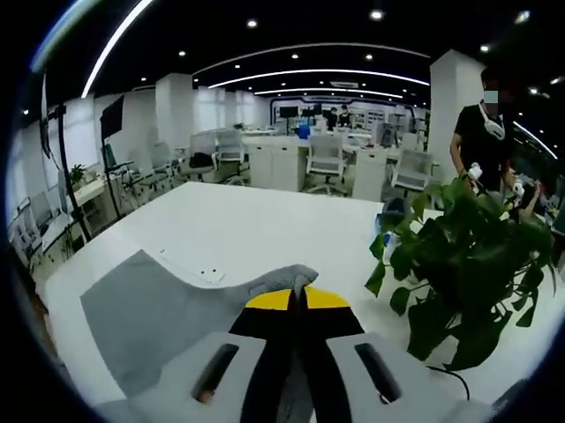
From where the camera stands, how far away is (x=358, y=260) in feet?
1.612

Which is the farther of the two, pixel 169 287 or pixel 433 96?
pixel 433 96

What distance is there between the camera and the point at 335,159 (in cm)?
231.6

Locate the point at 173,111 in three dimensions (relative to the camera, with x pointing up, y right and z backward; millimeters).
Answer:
(2168, -2702, -3244)

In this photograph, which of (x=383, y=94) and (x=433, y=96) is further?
(x=383, y=94)

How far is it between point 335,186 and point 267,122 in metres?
4.353

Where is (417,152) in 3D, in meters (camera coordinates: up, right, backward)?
(0.669, 1.540, -1.864)

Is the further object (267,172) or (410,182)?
(267,172)

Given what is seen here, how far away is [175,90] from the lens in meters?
3.090

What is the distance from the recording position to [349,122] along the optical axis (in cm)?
496.4

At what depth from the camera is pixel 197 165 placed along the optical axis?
2.404 metres

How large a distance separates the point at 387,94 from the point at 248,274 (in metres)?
6.612

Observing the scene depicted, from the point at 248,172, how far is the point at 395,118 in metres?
4.884

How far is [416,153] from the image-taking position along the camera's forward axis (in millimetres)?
1878

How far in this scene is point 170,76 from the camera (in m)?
2.817

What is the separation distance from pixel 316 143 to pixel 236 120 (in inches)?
185.29

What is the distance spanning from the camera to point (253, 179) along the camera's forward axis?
9.334 ft

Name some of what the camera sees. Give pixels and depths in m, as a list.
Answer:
- table [265,229]: 0.639 m
